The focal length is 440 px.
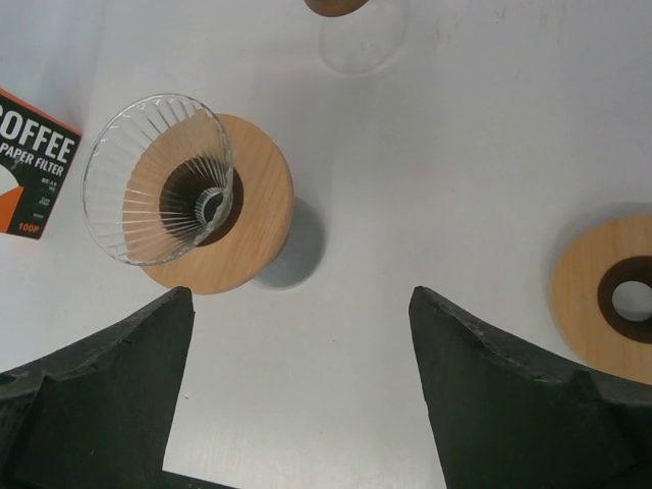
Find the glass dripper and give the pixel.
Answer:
(158, 178)

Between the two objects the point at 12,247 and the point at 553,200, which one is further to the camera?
the point at 12,247

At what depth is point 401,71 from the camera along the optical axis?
1.359ft

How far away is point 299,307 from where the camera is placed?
1.310 feet

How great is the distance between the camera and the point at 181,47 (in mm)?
486

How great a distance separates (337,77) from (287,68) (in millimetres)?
55

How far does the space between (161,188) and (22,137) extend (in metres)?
0.26

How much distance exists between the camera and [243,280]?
0.27 meters

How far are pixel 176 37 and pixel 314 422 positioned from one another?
1.432ft

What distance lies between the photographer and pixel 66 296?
1.533 feet

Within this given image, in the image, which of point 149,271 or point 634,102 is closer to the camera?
point 149,271

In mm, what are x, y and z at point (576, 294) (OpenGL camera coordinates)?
(180, -37, -324)

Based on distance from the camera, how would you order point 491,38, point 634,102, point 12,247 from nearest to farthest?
point 634,102, point 491,38, point 12,247

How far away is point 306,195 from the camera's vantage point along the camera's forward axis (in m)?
0.42

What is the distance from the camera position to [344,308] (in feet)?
1.27

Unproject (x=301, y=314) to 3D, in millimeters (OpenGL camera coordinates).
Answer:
(-23, -63, -398)

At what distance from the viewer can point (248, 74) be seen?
0.46m

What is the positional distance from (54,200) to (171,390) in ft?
1.54

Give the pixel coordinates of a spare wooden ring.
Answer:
(646,300)
